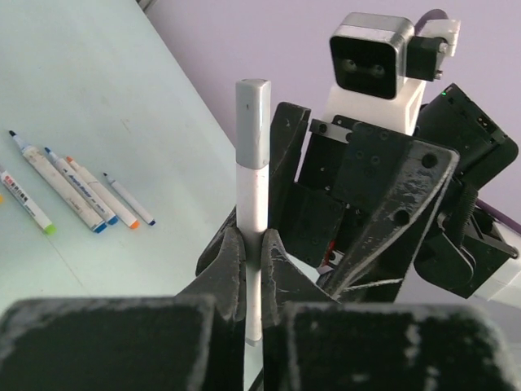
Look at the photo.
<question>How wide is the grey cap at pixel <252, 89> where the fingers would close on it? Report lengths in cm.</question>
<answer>1.2 cm.</answer>
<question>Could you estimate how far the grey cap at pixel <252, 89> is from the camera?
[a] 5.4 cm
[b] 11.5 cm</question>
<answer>b</answer>
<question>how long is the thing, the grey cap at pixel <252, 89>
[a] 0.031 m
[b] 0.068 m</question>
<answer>a</answer>
